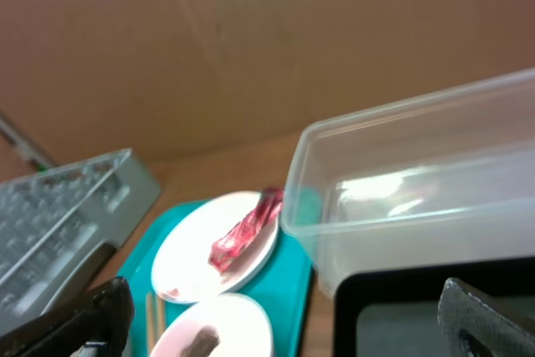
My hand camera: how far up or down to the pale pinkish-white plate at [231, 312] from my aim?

Move 18.7 cm down.

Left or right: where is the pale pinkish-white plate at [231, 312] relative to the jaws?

Confirmed: left.

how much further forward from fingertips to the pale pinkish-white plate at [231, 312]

Looks like 16.5 cm.

